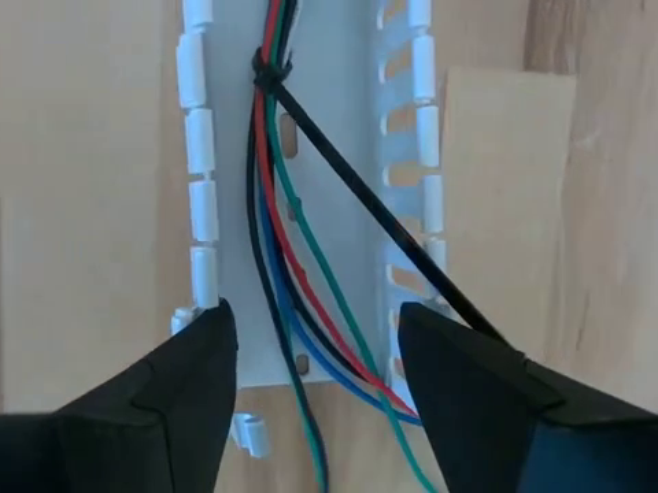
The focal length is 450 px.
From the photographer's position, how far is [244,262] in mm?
137

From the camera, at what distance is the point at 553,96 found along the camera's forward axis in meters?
0.152

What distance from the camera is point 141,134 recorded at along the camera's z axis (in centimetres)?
12.8

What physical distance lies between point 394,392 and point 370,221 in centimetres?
5.5

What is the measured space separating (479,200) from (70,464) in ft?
0.460

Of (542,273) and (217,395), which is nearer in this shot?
(217,395)

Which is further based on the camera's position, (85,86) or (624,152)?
(624,152)

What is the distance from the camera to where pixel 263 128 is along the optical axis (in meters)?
0.131

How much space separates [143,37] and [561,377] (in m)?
0.133

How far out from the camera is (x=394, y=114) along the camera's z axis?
0.447ft

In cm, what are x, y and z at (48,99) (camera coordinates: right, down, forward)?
(-8.2, -4.3, 12.1)

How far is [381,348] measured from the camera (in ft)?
0.485

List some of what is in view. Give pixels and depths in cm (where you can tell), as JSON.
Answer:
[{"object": "black tie", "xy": [273, 71]}, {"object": "slotted white channel", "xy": [306, 206], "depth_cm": 14.0}, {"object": "cables", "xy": [284, 260]}]

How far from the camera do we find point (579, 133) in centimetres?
15.5

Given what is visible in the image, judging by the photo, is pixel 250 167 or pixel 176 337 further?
pixel 250 167

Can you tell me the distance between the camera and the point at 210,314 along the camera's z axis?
0.299 feet

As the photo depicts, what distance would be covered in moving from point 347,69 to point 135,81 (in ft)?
0.210

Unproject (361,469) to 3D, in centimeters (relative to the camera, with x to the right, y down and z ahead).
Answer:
(1.1, 7.7, 15.4)
